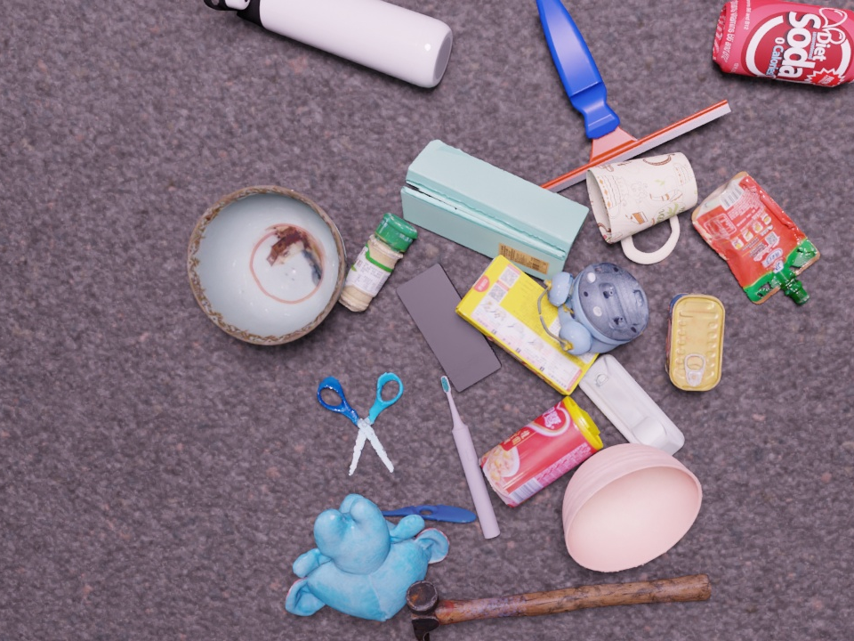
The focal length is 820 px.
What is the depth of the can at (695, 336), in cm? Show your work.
Opposite edges: (698, 293), (691, 391)
True span ≈ 10.4 cm
Span in pixels = √((698 − 691)² + (391 − 293)²) = 98 px
Distance from the camera = focal length × true span / span in pixels = 820 × 10.4 / 98 = 87.0 cm
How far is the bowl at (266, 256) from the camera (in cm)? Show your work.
Opposite edges: (186, 265), (346, 266)
True span ≈ 16.8 cm
Span in pixels = √((346 − 186)² + (266 − 265)²) = 160 px
Distance from the camera = focal length × true span / span in pixels = 820 × 16.8 / 160 = 86.1 cm
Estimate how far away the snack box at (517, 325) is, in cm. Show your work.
Opposite edges: (475, 280), (589, 368)
True span ≈ 15.3 cm
Span in pixels = √((589 − 475)² + (368 − 280)²) = 144 px
Distance from the camera = focal length × true span / span in pixels = 820 × 15.3 / 144 = 87.1 cm
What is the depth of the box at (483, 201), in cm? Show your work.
Opposite edges: (406, 173), (570, 248)
True span ≈ 19.2 cm
Span in pixels = √((570 − 406)² + (248 − 173)²) = 180 px
Distance from the camera = focal length × true span / span in pixels = 820 × 19.2 / 180 = 87.5 cm
